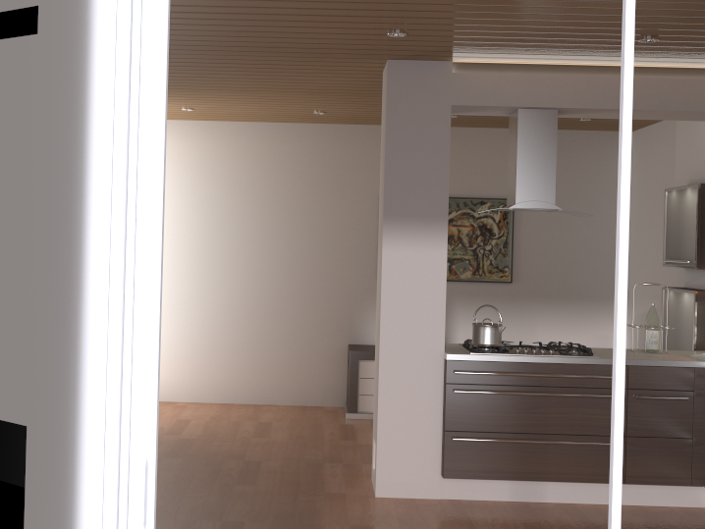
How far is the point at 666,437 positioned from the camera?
5.40 meters

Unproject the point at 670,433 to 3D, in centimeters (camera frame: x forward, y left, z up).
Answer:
(540, -191, -102)

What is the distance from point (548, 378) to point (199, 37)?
289 cm

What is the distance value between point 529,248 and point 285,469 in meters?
3.57

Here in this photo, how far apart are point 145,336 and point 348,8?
2697 mm

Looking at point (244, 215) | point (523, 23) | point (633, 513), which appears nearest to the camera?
point (523, 23)

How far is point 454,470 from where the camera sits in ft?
17.6

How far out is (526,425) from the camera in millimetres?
5367

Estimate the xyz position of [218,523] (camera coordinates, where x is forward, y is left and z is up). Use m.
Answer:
(4.79, 0.74, -1.42)

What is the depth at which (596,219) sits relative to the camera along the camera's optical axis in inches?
331

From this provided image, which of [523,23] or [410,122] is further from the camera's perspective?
[410,122]

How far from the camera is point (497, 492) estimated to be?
545 centimetres

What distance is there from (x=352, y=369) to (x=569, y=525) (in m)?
3.08

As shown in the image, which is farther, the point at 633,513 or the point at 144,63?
the point at 633,513

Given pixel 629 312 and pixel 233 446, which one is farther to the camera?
pixel 629 312

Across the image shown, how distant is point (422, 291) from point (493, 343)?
1.77 ft

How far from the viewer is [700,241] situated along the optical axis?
6.19 m

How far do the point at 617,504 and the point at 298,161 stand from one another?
6.56 meters

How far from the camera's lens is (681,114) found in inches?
219

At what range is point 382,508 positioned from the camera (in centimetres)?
519

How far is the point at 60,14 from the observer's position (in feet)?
6.20

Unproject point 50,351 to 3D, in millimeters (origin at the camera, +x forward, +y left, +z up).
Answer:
(1907, 671, -194)

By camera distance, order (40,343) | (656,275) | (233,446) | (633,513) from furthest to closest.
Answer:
(656,275) → (233,446) → (633,513) → (40,343)
